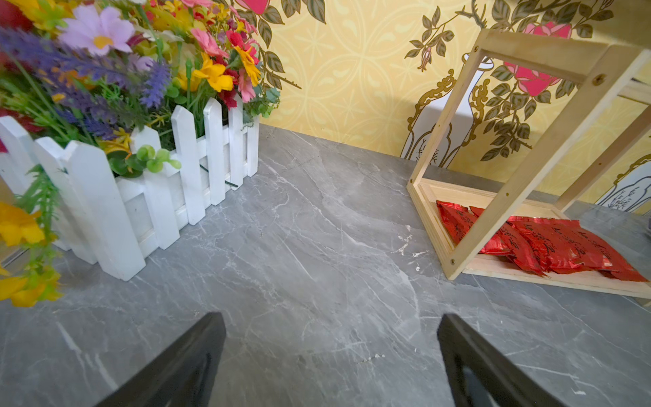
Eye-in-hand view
From where this photo was taken, how far away is pixel (104, 164)?
[1] 0.09 meters
[2] 0.39 meters
[3] 0.14 meters
[4] 0.23 meters

[3]

Guess how far pixel (258, 302) is from the lens.
[1] 0.53 meters
[2] 0.21 meters
[3] 0.33 meters
[4] 0.85 meters

[2]

How far from pixel (235, 268) is pixel (104, 164)?
[1] 0.06 meters
[2] 0.13 meters

[2]

Pick the farther one: pixel (418, 107) or pixel (410, 282).
[1] pixel (418, 107)
[2] pixel (410, 282)

[1]

If I'm looking through this camera, how far away is pixel (313, 352)?
[1] 0.41 meters
[2] 0.19 meters

[2]

How far from pixel (313, 352) is pixel (258, 302)?
[1] 0.02 meters
[2] 0.03 meters
[3] 0.04 meters
[4] 0.06 meters

[4]

How far does the camera sit from pixel (235, 268)?
[1] 0.12 meters
[2] 0.23 meters

[2]

